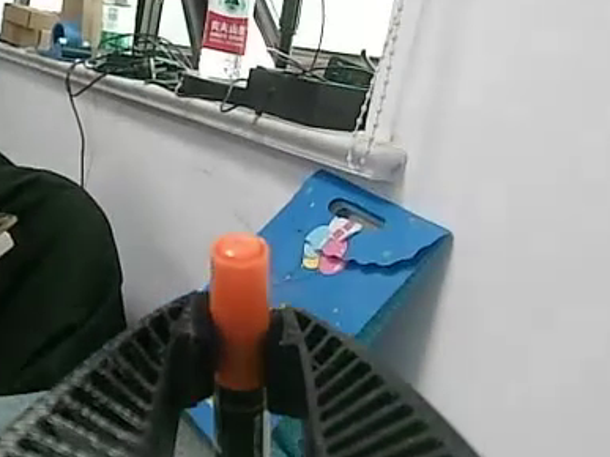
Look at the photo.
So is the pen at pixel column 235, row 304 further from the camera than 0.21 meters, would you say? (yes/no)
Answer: no
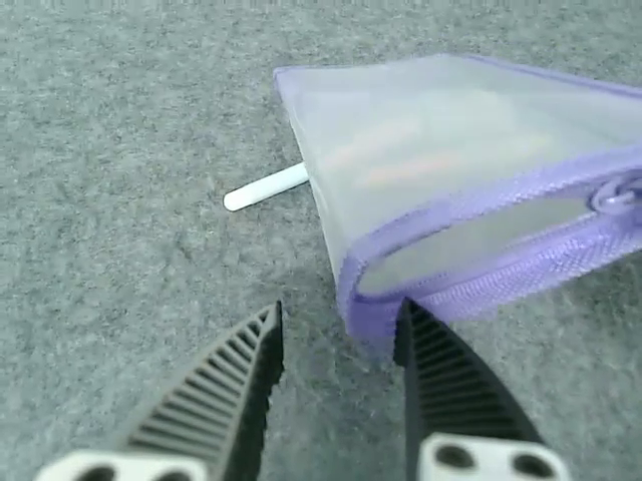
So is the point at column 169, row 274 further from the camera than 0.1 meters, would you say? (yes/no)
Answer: yes
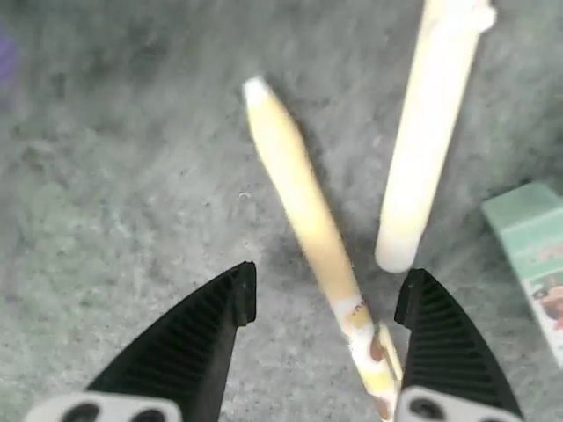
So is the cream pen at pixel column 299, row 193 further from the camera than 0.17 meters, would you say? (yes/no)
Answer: no
